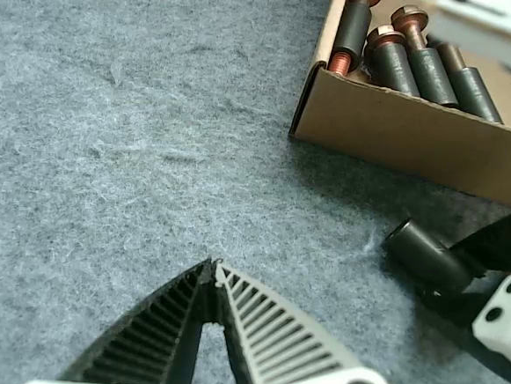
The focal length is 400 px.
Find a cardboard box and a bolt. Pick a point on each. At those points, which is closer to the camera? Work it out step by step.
Cardboard box: at (365, 121), depth ≈ 17.0 cm
Bolt: at (410, 19), depth ≈ 21.0 cm
Comparison: 17.0 < 21.0
Closer to the camera: cardboard box
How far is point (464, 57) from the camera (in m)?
0.223
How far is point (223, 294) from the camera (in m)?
0.115
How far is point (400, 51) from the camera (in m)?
0.200
